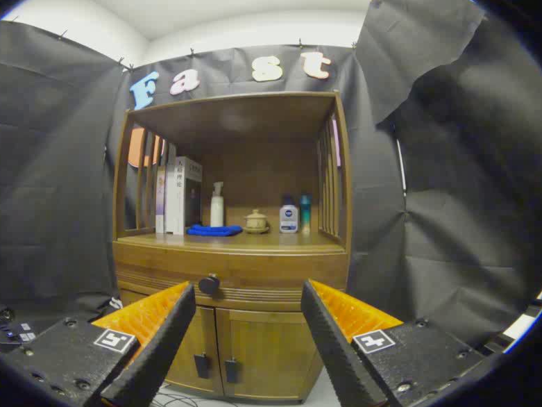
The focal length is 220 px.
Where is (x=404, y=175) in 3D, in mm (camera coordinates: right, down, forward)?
(669, -152, 963)

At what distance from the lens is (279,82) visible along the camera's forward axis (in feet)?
3.68

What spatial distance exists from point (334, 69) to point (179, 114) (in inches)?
42.22

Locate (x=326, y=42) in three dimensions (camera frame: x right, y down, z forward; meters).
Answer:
(0.430, -1.283, 1.129)

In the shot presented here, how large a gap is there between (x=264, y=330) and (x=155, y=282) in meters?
0.28

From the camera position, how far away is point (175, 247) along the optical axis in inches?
18.24

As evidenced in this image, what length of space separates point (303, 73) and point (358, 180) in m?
0.79

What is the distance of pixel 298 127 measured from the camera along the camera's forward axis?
0.67m

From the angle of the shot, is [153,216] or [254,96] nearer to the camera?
[254,96]

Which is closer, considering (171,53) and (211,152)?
(211,152)

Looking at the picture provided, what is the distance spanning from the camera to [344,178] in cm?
44.5

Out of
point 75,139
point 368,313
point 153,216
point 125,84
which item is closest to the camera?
point 368,313

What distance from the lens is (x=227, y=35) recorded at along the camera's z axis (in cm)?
125.2

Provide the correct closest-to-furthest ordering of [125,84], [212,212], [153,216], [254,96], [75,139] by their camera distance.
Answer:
[254,96] < [153,216] < [212,212] < [75,139] < [125,84]

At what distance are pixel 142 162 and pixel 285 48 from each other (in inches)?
50.38

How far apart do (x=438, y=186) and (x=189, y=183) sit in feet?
3.15

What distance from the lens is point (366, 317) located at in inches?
3.65

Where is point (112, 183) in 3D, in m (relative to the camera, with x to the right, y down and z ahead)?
(-0.991, -0.140, 1.139)

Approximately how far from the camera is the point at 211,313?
0.43m

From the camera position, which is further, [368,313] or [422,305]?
[422,305]

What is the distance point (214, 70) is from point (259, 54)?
32.6cm

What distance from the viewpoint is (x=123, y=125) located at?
47.7cm

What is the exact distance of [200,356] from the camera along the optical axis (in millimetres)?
415
